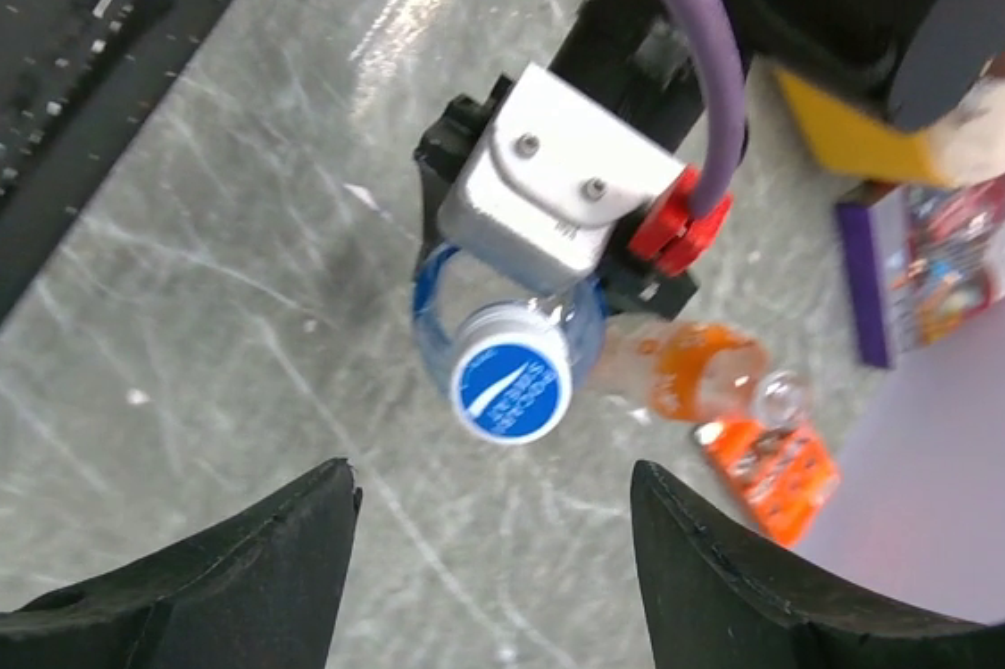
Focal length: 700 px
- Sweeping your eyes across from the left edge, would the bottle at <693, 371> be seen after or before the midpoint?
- after
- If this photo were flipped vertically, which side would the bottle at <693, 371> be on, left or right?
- right
